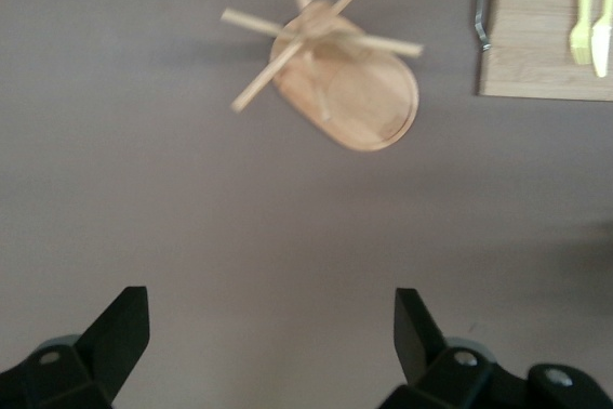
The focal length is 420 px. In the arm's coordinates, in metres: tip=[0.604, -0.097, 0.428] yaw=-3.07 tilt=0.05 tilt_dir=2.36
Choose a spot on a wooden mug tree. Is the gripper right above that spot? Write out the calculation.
Wooden mug tree: pixel (343, 76)
Spot straight below the gripper: (280, 159)
Error right in the picture ~ 0.088 m
Error up in the picture ~ 0.114 m
Picture right, in the arm's axes = (cos(yaw), sin(yaw)) = (cos(-3.07), sin(-3.07)) = (-0.997, -0.072)
Picture up, in the arm's axes = (-sin(yaw), cos(yaw)) = (0.072, -0.997)
Move = error right * picture right + error up * picture up = 0.088 * (-0.997, -0.072) + 0.114 * (0.072, -0.997) = (-0.080, -0.120) m
Goal = tip + move = (0.604, -0.097) + (-0.080, -0.120) = (0.524, -0.217) m
Distance to move = sqrt((-0.080)**2 + (-0.120)**2) = 0.144 m
Lined up (within 0.02 m)? 0.144 >= 0.02, so no
